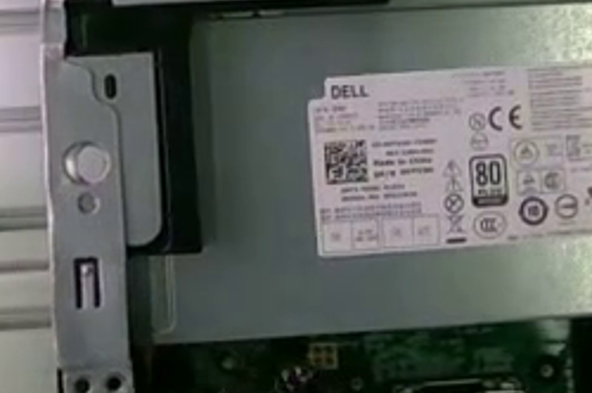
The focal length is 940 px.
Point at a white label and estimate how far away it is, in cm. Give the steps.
Pixel: (479, 155)
Edge pixels: (465, 69), (477, 243)
Size in the image = √((477 − 465)² + (243 − 69)²) = 174 px
Physical size ≈ 4.2 cm
Depth = focal length × physical size ÷ size in the image = 940 × 4.2 ÷ 174 = 22.7 cm
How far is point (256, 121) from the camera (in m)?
0.223
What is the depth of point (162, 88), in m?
0.211
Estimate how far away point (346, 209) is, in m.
0.223
